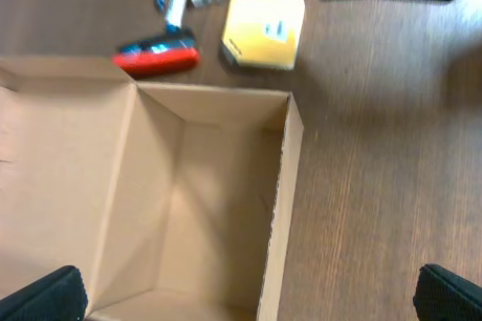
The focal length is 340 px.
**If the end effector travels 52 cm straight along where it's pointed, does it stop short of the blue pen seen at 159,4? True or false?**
False.

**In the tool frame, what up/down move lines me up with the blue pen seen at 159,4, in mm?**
For the arm to point straight at the blue pen seen at 159,4, its up/down shift in gripper coordinates is 63 mm up.

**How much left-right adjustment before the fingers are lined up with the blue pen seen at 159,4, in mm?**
115 mm to the left to line up with the blue pen seen at 159,4.

